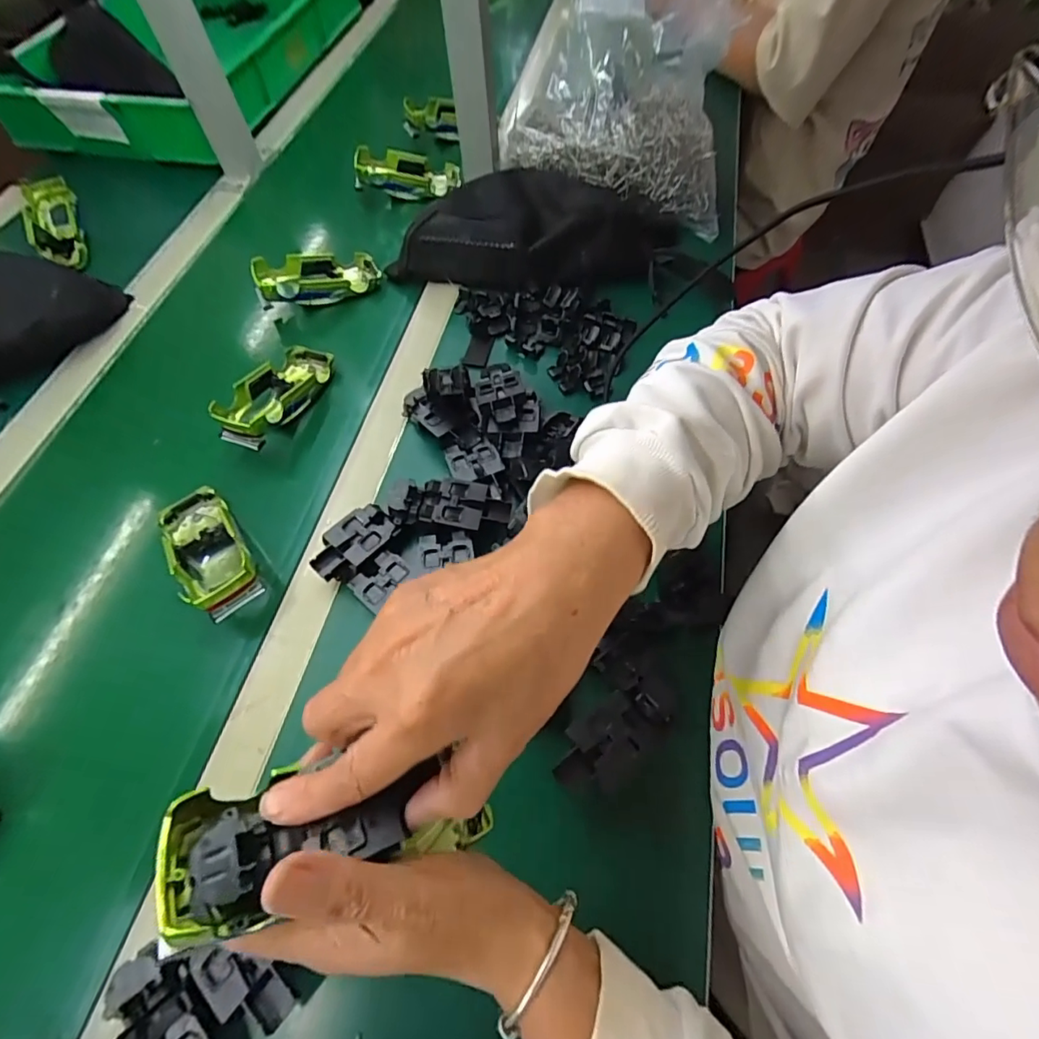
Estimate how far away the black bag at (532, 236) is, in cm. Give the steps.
Opposite edges: (407, 228), (678, 228)
Actual span ≈ 30.3 cm
Apparent span = 678 − 407 = 271 px
Focal length ≈ 520 px
Distance = focal length × actual span ÷ apparent span = 520 × 30.3 ÷ 271 = 58.1 cm
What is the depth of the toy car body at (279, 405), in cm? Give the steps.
Opposite edges: (221, 437), (327, 353)
Actual span ≈ 13.3 cm
Apparent span = √((327 − 221)² + (437 − 353)²) = 135 px
Distance = focal length × actual span ÷ apparent span = 520 × 13.3 ÷ 135 = 51.2 cm
